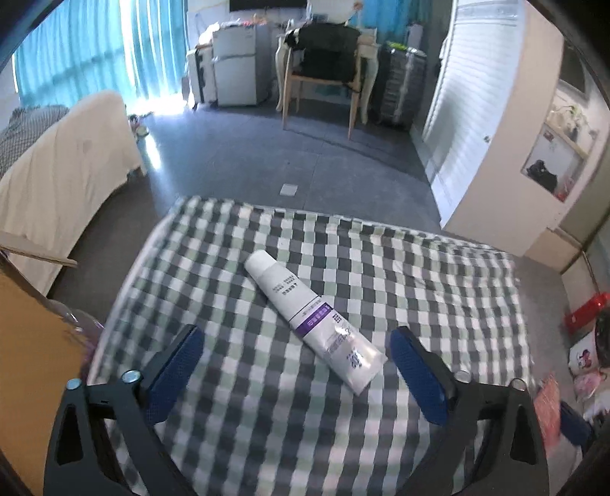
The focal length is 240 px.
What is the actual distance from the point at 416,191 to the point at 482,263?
1.108 metres

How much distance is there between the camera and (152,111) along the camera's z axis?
1.981 meters

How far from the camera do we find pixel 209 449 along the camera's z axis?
0.330ft

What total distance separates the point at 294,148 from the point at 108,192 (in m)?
1.073

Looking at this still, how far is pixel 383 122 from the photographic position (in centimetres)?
157.4

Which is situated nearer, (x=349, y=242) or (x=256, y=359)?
(x=256, y=359)

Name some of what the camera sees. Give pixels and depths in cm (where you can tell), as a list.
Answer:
- purple band (312, 319)
- cream blanket (65, 167)
- chair (324, 73): 102.1 cm
- checked cloth (236, 419): 11.4 cm

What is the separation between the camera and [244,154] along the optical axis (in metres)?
1.230

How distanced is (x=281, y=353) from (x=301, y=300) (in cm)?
3.6

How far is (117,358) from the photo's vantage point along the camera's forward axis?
0.123 meters

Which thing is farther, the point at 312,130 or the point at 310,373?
the point at 312,130

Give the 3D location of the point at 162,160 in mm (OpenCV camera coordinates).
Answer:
(-858, -651, 1246)

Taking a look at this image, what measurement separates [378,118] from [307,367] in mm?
1991

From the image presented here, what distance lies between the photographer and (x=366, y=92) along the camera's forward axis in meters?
1.415

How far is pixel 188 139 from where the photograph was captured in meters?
1.398

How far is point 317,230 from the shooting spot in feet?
0.617

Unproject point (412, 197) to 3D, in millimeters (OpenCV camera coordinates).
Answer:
(598, -328, 1067)

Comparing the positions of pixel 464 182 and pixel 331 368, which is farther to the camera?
pixel 464 182
